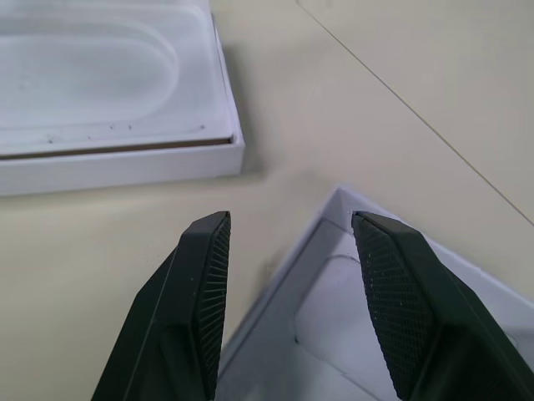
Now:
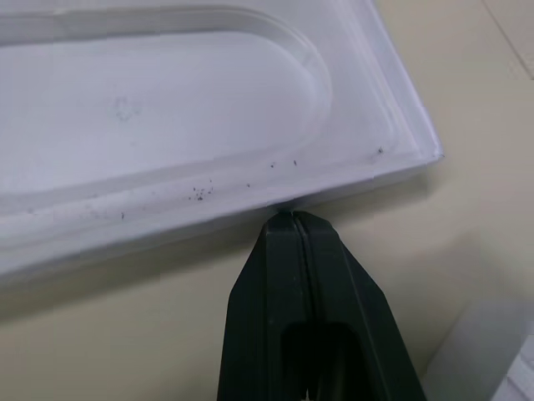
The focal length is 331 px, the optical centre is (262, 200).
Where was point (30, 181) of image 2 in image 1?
out of view
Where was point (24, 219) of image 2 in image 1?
out of view
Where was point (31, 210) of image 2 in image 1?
out of view
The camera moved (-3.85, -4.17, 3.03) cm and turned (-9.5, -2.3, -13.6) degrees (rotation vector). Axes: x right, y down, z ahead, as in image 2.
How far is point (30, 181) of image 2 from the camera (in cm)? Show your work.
In image 1: out of view, so can't triangulate
Depth by eye ≈ 8.5 cm
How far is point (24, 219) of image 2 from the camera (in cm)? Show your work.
In image 1: out of view, so can't triangulate
Depth by eye ≈ 7.9 cm
